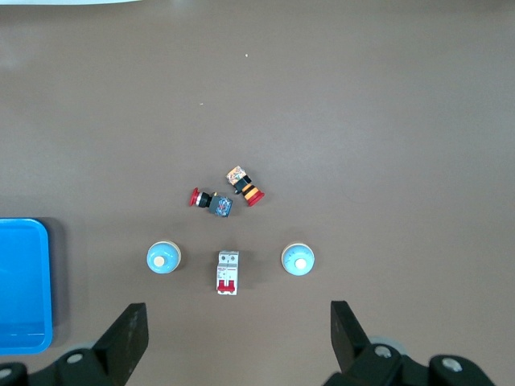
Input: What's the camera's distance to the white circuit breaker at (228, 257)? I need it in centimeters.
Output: Somewhere near 58.0 cm.
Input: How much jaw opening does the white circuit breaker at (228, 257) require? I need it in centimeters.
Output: About 3.6 cm across.
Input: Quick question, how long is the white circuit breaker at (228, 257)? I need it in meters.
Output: I'd put the white circuit breaker at (228, 257) at 0.078 m.
